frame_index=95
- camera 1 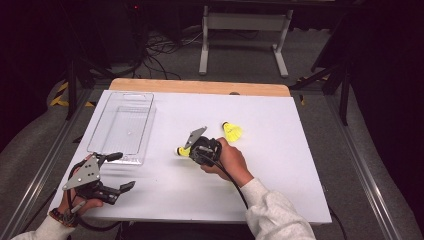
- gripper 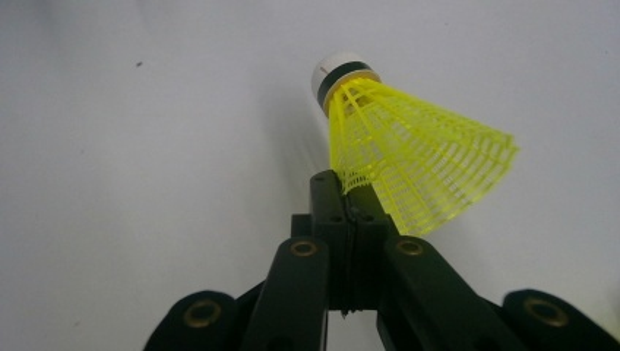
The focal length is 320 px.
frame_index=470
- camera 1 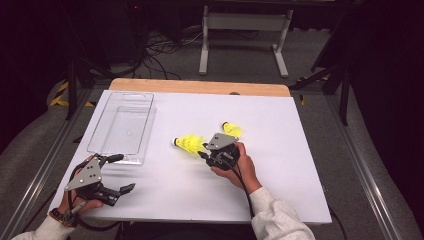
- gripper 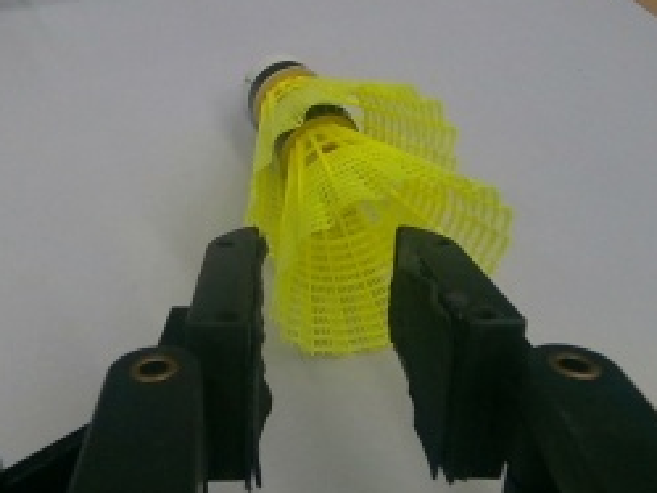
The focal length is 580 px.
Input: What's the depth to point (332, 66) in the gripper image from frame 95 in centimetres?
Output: 11 cm
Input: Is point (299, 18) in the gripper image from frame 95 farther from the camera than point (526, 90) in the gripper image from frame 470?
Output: No
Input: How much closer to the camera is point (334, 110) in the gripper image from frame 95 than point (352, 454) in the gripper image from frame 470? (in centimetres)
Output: 5 cm
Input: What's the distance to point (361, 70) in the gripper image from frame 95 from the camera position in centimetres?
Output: 10 cm
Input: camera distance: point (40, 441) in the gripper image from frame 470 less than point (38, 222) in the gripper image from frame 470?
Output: Yes
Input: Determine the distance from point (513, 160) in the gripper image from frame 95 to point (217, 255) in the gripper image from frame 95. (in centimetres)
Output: 18 cm
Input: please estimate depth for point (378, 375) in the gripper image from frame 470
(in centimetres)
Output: 17 cm
